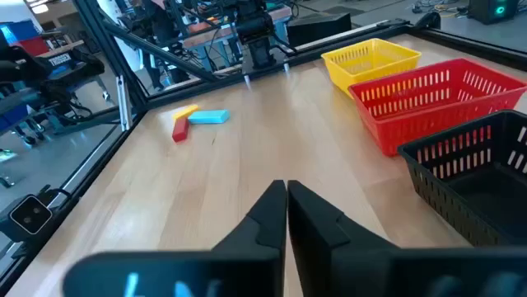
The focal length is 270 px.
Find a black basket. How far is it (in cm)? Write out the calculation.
Position in the image: (467, 161)
Opposite edges: (462, 124), (462, 235)
Apparent size = 235 - 124 = 111 px
Actual size: about 9.7 cm
Depth = focal length * actual size / apparent size = 270 * 9.7 / 111 = 23.6 cm
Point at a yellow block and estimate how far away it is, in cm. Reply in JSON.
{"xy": [184, 111], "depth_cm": 59.0}
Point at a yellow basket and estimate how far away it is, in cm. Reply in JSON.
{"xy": [374, 58], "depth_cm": 51.7}
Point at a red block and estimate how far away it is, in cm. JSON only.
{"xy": [179, 132], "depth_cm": 50.7}
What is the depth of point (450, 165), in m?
0.248
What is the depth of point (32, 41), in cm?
326.7
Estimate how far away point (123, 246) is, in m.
0.310
